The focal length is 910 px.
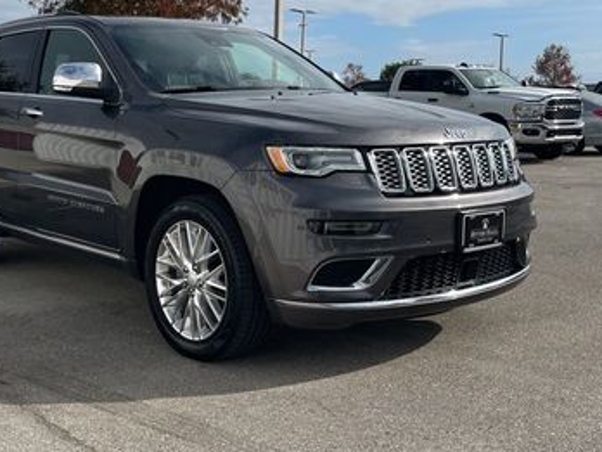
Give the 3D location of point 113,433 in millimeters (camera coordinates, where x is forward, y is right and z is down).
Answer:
(3684, -764, 845)

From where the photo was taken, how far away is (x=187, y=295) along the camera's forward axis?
4660 millimetres

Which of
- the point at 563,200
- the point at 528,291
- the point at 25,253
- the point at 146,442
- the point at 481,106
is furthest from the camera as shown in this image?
the point at 481,106

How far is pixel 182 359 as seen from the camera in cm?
470

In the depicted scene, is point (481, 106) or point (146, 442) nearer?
point (146, 442)

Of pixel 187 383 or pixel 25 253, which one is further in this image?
pixel 25 253

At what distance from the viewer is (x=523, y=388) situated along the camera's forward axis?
4.37 m

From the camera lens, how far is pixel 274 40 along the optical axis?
252 inches

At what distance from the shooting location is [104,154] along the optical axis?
5158mm

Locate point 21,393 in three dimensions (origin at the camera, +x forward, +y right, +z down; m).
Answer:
(4.12, -1.28, 0.77)

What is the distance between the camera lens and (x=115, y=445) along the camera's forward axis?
356cm

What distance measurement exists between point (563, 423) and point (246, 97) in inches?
90.9

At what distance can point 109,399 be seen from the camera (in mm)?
4087

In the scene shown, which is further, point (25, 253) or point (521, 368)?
point (25, 253)

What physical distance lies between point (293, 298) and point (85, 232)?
69.2 inches

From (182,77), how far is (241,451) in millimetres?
2490

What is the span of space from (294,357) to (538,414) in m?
1.27

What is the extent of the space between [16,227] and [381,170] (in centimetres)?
300

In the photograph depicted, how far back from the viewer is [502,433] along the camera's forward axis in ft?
12.5

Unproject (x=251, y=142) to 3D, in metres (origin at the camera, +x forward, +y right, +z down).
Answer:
(4.30, -0.23, -0.39)

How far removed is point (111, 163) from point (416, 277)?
6.17ft

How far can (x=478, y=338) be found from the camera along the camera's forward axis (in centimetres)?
517

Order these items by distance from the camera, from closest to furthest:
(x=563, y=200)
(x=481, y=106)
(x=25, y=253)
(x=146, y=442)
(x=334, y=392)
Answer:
(x=146, y=442), (x=334, y=392), (x=25, y=253), (x=563, y=200), (x=481, y=106)
